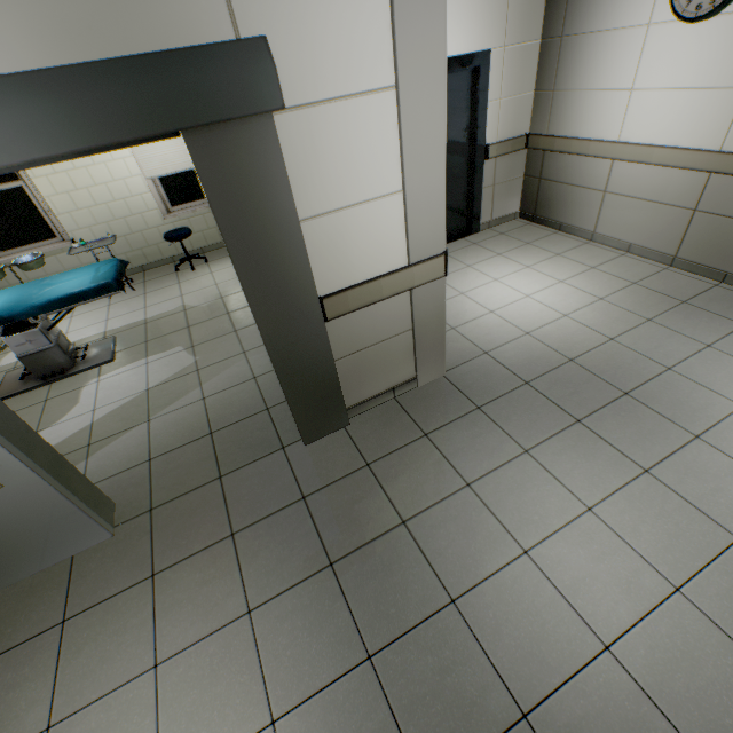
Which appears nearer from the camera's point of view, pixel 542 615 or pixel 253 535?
pixel 542 615

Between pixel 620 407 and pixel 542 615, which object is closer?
pixel 542 615

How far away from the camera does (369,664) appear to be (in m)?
1.79

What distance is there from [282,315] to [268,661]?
1825 millimetres

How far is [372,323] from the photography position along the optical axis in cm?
263

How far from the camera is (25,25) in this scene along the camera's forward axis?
125 cm

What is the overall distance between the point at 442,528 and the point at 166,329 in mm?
4060

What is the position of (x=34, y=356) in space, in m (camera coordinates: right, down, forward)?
(-3.52, -0.10, 3.89)

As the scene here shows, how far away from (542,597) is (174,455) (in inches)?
108

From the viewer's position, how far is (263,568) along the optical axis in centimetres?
221

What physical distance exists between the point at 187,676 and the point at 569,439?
105 inches

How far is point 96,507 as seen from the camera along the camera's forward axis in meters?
2.46

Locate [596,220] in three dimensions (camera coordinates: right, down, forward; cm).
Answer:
(293, -186, 468)

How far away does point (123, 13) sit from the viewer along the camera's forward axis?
1334 mm

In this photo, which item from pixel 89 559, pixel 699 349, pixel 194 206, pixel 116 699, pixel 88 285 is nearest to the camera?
pixel 116 699

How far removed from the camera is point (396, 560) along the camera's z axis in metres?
2.14

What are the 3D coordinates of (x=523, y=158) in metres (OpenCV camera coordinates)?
(2.25, -2.97, 5.23)

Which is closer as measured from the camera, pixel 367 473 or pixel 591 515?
pixel 591 515

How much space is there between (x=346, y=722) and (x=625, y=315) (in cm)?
385

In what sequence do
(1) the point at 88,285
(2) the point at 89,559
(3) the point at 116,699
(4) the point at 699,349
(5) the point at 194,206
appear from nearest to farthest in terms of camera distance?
(3) the point at 116,699
(2) the point at 89,559
(4) the point at 699,349
(1) the point at 88,285
(5) the point at 194,206

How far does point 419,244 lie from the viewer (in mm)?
2414

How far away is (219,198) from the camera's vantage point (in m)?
1.72

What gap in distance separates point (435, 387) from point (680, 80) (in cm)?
371
